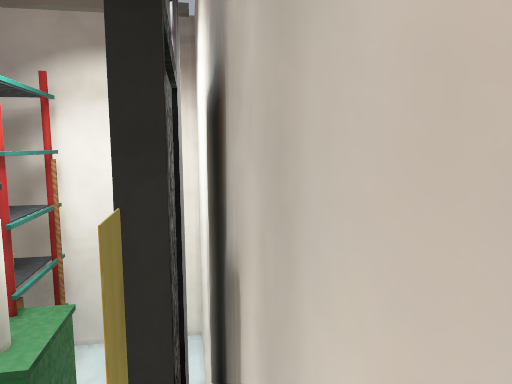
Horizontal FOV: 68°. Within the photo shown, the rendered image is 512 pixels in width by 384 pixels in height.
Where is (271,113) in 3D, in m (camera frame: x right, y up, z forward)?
(0.015, 0.076, 0.368)

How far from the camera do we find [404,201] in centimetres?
14.3

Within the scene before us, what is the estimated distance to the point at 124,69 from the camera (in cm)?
75.9

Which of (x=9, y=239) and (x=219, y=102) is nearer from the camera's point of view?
(x=219, y=102)

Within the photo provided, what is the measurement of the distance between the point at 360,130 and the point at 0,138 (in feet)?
8.837

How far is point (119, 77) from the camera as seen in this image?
2.490ft

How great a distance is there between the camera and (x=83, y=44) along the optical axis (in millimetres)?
3286

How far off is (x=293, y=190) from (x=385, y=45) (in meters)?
0.156

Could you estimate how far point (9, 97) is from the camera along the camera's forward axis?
3235 millimetres

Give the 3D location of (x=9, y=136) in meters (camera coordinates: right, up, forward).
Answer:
(-2.107, 0.474, 3.269)

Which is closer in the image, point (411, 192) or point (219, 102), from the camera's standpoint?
point (411, 192)

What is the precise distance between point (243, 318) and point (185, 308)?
2187 mm

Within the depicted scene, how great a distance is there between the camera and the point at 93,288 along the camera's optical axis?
353.6 centimetres

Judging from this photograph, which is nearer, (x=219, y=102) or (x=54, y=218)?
(x=219, y=102)

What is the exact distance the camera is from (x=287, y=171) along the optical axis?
314mm

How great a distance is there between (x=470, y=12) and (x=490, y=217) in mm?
58

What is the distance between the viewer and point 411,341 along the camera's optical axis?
0.141 metres

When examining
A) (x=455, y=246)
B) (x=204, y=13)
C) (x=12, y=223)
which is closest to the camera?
(x=455, y=246)

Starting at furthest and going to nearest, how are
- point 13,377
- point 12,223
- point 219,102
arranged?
point 12,223, point 13,377, point 219,102

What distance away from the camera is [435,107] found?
0.407ft

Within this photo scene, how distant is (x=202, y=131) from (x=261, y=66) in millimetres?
1822

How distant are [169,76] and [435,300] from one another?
1.460 metres

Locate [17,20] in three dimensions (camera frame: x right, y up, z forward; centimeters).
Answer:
(-198.3, 142.6, 318.0)
